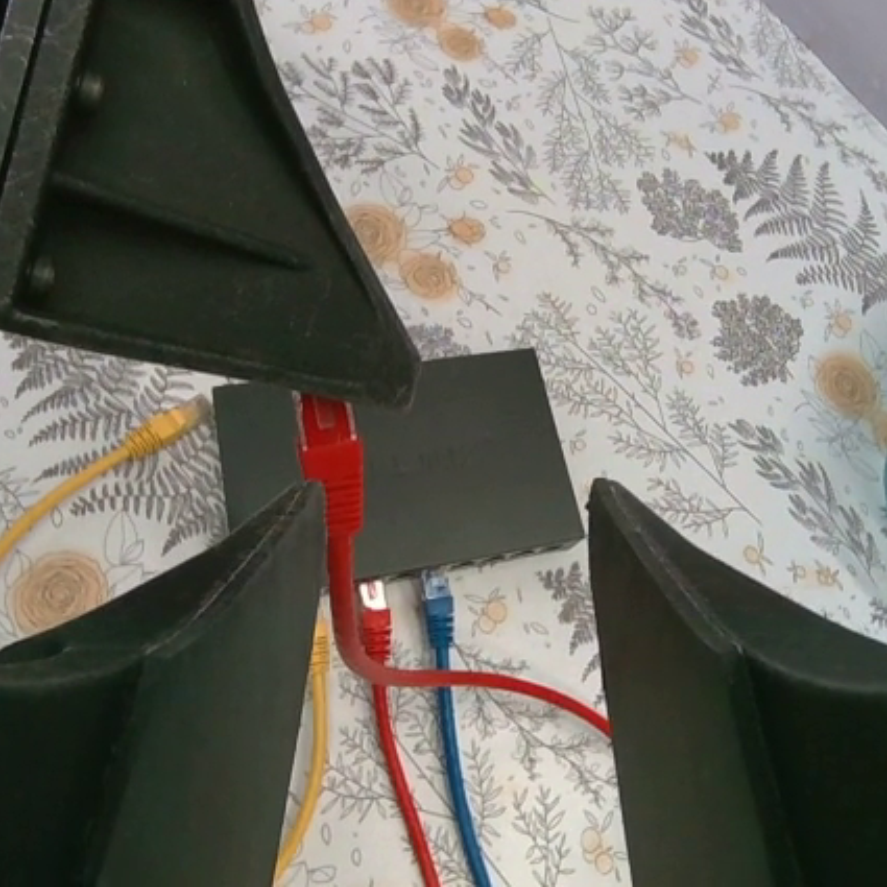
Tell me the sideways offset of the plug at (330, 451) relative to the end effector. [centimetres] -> 2.6 cm to the left
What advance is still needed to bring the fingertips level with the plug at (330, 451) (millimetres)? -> about 19 mm
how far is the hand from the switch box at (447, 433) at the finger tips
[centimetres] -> about 23.9 cm
